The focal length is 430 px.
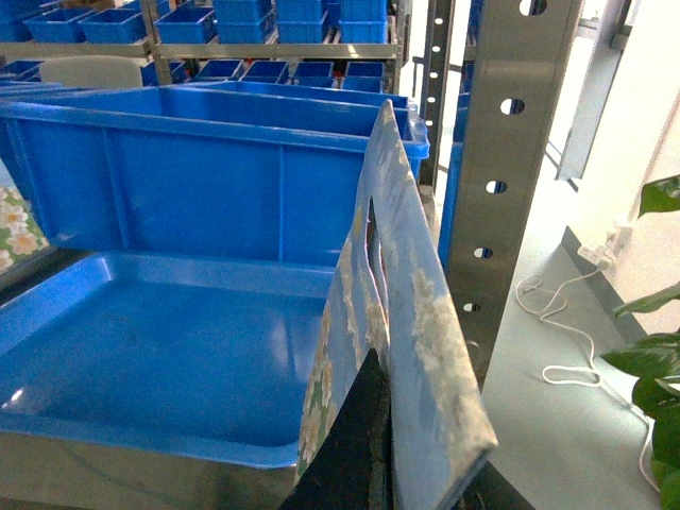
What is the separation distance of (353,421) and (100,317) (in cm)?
43.0

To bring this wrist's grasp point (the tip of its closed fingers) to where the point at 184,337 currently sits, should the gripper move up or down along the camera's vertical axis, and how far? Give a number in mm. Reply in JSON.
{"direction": "down", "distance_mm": 47}

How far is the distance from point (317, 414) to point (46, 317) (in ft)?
1.18

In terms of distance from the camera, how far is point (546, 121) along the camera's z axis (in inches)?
9.43

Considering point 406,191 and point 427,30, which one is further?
point 427,30

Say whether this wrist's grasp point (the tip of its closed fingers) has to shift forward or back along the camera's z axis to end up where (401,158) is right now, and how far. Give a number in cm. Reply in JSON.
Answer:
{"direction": "forward", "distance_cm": 2.8}

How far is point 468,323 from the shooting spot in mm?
324

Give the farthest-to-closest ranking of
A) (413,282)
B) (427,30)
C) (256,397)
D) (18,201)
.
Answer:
(427,30) → (18,201) → (256,397) → (413,282)

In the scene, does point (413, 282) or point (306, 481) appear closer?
point (306, 481)

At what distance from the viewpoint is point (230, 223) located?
47.0 centimetres

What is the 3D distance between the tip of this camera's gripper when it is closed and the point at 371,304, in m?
0.03

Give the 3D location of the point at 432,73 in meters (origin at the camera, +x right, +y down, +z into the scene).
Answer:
(0.161, -0.370, 0.822)

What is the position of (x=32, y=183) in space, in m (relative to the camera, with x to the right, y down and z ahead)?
(-0.357, -0.091, 0.473)

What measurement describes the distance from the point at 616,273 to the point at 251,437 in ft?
5.46

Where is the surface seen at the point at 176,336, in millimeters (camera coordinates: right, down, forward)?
(-164, 69, 401)

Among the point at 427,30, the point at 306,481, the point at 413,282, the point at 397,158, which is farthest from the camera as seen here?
the point at 427,30

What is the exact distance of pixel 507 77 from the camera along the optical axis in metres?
0.23

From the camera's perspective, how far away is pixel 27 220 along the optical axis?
1.603 feet

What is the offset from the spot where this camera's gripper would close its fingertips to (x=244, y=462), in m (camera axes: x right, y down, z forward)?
(-0.072, 0.096, 0.152)

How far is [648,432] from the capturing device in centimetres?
120.9

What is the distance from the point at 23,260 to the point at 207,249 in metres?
0.21

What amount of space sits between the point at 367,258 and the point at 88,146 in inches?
16.92

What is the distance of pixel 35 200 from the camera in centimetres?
48.3

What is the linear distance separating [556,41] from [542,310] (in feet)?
5.30

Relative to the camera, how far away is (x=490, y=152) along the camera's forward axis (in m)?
0.25

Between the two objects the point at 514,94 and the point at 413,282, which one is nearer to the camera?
the point at 413,282

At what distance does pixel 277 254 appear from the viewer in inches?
18.82
